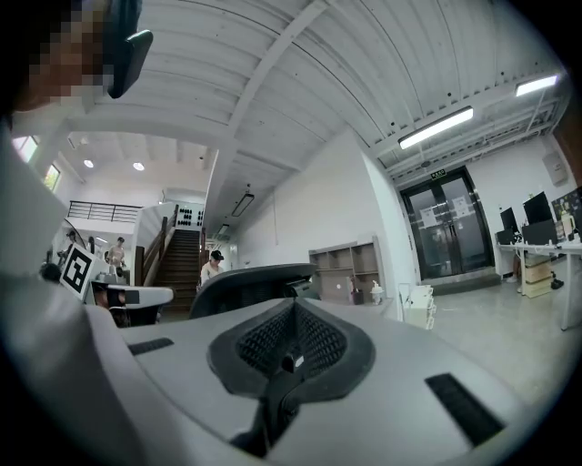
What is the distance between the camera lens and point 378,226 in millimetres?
1238

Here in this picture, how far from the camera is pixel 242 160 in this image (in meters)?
2.108

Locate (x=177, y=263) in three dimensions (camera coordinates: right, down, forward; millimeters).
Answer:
(-3678, 1043, 3500)

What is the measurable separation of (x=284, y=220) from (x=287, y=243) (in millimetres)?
450

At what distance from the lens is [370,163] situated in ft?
5.188

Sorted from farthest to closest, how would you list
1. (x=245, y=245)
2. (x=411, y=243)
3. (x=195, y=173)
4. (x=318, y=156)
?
(x=195, y=173) > (x=245, y=245) > (x=411, y=243) > (x=318, y=156)

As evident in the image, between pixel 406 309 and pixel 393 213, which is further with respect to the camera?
pixel 393 213

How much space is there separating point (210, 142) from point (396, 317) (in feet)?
9.168

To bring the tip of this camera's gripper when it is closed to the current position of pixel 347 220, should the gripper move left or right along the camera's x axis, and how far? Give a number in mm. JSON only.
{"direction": "right", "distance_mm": 630}

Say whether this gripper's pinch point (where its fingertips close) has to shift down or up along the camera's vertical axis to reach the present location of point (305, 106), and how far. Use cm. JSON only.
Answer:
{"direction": "up", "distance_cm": 155.2}

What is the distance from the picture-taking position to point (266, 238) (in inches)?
121.39

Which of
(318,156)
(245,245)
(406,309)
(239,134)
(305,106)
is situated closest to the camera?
(406,309)

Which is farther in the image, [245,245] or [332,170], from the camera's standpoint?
[245,245]

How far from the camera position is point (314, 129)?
1667 mm

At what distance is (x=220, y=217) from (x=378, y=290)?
4680 millimetres

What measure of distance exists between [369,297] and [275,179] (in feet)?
8.527

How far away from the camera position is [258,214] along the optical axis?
3590 millimetres

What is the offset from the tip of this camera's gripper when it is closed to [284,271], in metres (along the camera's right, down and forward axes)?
(-0.010, 0.018, 0.123)

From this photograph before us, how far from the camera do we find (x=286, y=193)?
2.582 m

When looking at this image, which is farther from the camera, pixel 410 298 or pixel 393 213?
pixel 393 213

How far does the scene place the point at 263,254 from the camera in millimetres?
3176

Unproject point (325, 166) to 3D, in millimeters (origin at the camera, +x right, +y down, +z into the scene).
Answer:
(449, -940, 1868)

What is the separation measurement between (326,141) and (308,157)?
41.9 cm

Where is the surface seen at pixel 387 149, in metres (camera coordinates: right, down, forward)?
(1.513, -1.308, 1.777)

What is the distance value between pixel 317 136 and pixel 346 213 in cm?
124.4

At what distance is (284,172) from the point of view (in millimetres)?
2554

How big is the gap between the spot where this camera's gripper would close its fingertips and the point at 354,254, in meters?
1.416
